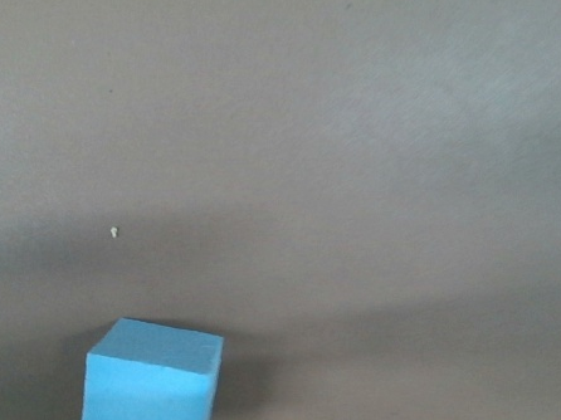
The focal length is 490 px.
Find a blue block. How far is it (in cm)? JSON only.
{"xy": [150, 403], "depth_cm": 22.4}
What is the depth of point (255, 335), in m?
0.273
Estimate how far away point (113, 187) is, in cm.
26.0
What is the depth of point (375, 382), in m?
0.275
